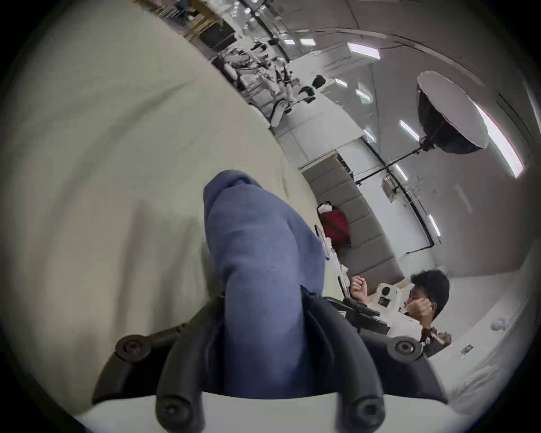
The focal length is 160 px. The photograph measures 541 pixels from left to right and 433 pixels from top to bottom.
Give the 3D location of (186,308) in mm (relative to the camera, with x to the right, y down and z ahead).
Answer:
(-55, 61, 85)

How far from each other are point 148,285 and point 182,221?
0.194 ft

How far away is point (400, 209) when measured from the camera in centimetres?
548.1

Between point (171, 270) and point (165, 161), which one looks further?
point (165, 161)

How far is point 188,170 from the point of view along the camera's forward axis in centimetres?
15.0

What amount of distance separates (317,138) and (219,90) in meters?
2.845

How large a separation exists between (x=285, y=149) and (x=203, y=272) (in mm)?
3346

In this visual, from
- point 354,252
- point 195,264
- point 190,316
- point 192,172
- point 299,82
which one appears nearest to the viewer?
point 190,316

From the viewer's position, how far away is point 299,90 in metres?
1.921

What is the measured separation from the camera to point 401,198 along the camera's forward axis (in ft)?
18.029

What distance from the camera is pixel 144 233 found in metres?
0.084

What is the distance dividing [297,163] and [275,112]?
1.074 m

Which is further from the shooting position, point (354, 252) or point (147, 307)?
point (354, 252)

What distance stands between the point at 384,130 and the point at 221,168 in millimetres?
9327

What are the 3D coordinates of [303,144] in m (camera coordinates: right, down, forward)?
(0.658, -1.447, 2.931)

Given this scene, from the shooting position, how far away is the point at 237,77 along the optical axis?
2545mm

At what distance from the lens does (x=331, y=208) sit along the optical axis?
1017mm

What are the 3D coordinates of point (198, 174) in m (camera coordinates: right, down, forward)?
(-0.080, -0.047, 0.162)

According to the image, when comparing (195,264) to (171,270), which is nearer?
(171,270)

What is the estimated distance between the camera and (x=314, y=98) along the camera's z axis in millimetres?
2015

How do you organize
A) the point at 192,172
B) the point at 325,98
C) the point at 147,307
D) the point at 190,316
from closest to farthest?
the point at 147,307, the point at 190,316, the point at 192,172, the point at 325,98

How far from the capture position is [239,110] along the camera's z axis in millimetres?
517

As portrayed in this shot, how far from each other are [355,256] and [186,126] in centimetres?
102.8
